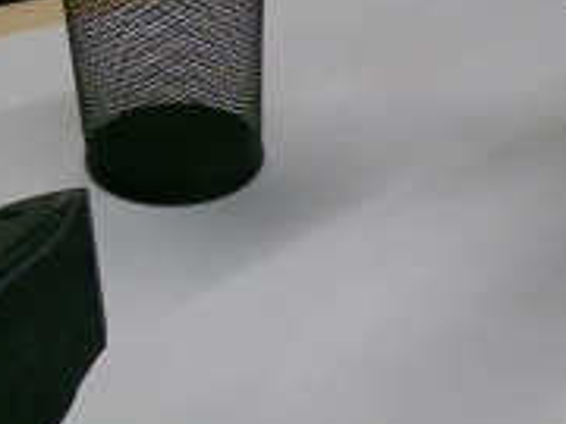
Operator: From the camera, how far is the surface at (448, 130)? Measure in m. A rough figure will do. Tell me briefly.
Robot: The surface at (448, 130) appears at a camera distance of 0.37 meters.
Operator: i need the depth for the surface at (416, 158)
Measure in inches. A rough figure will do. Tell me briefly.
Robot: The distance between the lens and the surface at (416, 158) is 14 inches.
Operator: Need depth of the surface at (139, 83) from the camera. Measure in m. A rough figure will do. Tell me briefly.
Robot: The surface at (139, 83) appears at a camera distance of 0.27 meters.
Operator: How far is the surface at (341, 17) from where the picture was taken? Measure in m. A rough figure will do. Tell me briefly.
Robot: In camera coordinates, the surface at (341, 17) has a depth of 0.50 meters.
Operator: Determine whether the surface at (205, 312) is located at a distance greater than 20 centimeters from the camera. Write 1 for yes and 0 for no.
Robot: 1
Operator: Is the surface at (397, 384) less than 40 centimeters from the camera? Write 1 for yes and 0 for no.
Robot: 1
